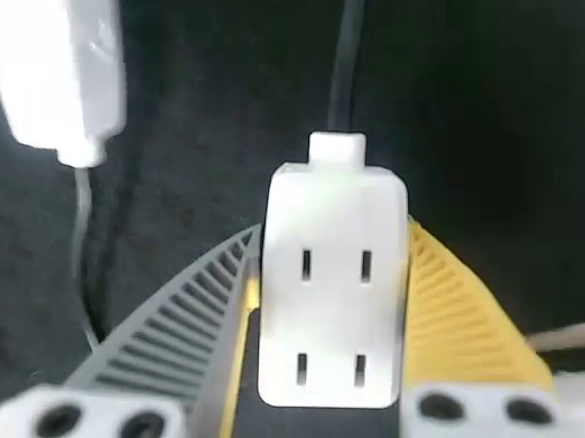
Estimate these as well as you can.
Tip to tip, the socket measures about 63 millimetres.
The physical width of the socket comes out to 33 millimetres.
